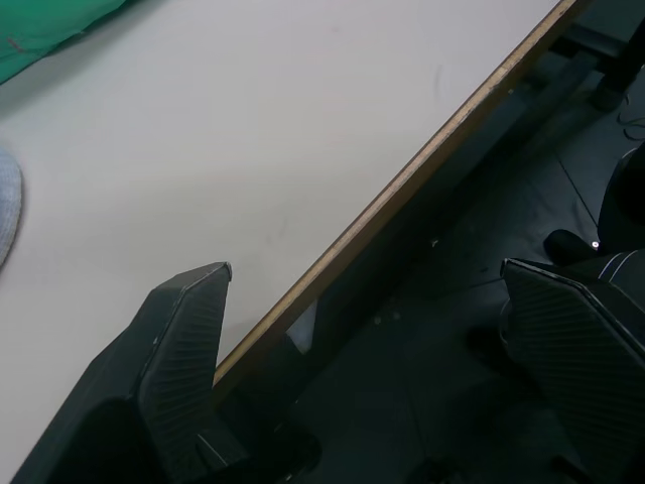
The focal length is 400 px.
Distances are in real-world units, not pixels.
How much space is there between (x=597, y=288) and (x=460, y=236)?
34.62 inches

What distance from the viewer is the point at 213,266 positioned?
0.099 meters

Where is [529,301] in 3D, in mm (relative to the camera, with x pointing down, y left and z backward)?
(14, -47, -89)

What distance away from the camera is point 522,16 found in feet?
0.542

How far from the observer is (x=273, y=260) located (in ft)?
0.460

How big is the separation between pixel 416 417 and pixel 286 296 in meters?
0.766

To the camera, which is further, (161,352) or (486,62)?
(486,62)

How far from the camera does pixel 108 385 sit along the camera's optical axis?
0.056 m

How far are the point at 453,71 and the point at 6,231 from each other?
0.197m

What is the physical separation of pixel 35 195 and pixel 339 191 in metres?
0.136

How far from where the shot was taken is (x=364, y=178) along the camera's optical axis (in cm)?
14.6

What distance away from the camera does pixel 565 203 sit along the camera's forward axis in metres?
0.880

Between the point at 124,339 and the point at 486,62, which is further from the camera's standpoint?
the point at 486,62

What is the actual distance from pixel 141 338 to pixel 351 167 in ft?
0.341

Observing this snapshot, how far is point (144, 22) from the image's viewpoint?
20.3 cm

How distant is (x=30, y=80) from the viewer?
0.203 meters

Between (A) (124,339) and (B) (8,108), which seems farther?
(B) (8,108)

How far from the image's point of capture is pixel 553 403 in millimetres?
81

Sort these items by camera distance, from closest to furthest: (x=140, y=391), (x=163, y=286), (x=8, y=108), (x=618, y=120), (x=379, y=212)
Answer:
(x=140, y=391) < (x=163, y=286) < (x=379, y=212) < (x=8, y=108) < (x=618, y=120)

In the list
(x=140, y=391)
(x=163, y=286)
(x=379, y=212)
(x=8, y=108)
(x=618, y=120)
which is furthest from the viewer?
(x=618, y=120)

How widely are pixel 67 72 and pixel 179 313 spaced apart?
19.5cm

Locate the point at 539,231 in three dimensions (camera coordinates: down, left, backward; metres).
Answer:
(-0.022, -0.481, -0.868)

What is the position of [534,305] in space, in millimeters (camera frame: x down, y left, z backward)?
(14, -47, -87)
